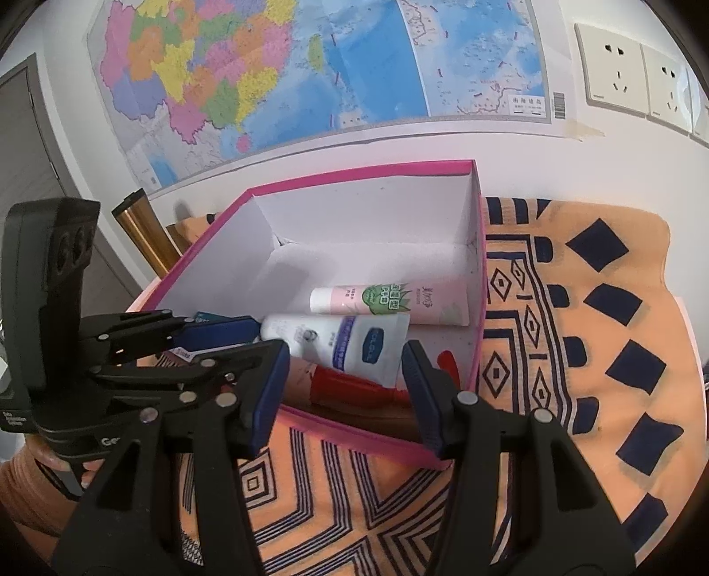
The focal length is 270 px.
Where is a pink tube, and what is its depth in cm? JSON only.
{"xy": [439, 302], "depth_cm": 22.8}
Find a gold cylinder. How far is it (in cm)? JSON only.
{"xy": [136, 216], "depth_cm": 39.5}
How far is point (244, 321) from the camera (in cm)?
17.2
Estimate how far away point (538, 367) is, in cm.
17.1
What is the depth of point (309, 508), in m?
0.15
